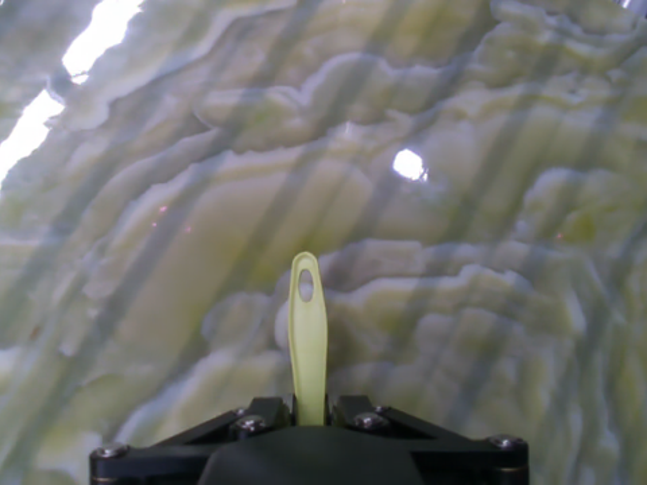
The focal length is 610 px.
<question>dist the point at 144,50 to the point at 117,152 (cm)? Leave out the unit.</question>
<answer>5.3</answer>
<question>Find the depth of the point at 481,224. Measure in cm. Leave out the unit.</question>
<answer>29.8</answer>
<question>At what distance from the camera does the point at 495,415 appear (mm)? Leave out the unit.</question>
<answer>284</answer>
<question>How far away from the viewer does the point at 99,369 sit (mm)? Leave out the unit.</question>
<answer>271</answer>
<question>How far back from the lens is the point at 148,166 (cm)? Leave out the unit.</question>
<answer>28.8</answer>
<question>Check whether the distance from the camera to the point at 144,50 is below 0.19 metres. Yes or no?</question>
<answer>No.</answer>
